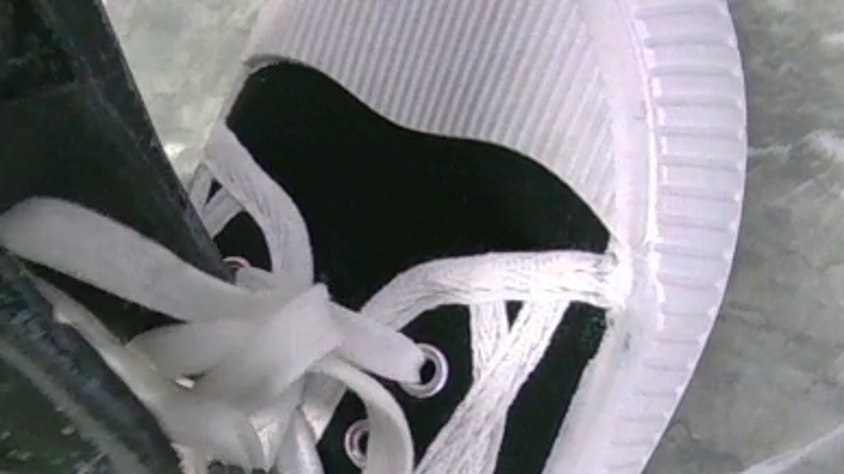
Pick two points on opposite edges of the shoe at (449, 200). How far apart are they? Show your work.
Real size ≈ 10.0 cm
Edge pixels: (264, 12), (669, 423)
Size in pixels = sqrt((669 - 264)^2 + (423 - 12)^2) = 577 px
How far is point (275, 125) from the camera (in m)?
0.167
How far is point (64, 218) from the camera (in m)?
0.136
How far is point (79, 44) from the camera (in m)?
0.126
